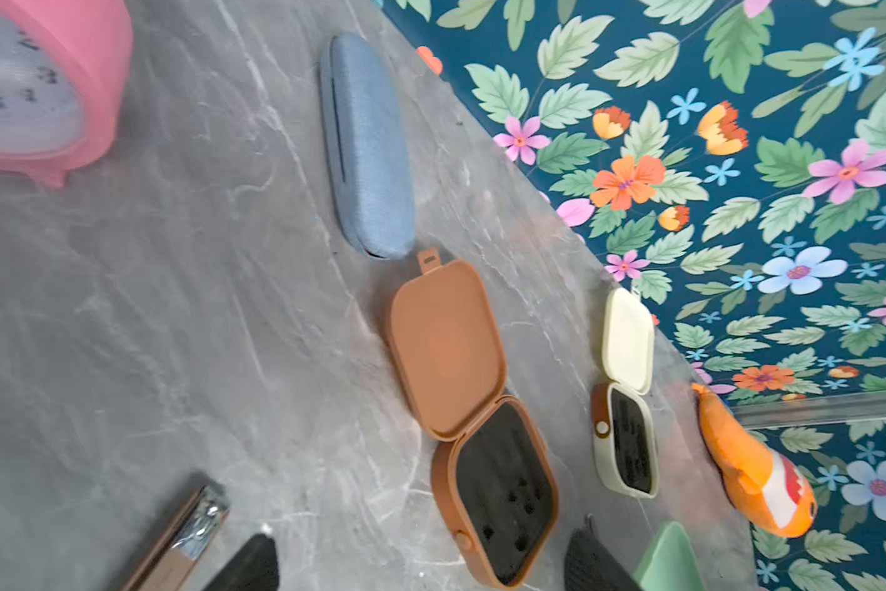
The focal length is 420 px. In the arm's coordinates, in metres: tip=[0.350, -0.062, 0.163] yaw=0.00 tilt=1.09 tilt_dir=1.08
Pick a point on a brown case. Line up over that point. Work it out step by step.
Brown case: at (444, 334)
Where the gripper would land: (219, 536)
Gap right in the picture ≈ 0.119 m
Gap up in the picture ≈ 0.119 m
Picture right, in the arm's axes = (cos(yaw), sin(yaw)) = (cos(0.00), sin(0.00)) = (1.000, 0.000)
Picture up, in the arm's axes = (-sin(yaw), cos(yaw)) = (0.000, 1.000)
Move = gap right · picture right + gap up · picture up = 0.119 · (1.000, 0.000) + 0.119 · (0.000, 1.000) = (0.119, 0.119) m
New position = tip + move = (0.350, -0.062) + (0.119, 0.119) = (0.469, 0.057) m
Distance to move = √(0.119² + 0.119²) = 0.168 m
Lined up already (within 0.02 m)? 0.168 ≥ 0.02, so no
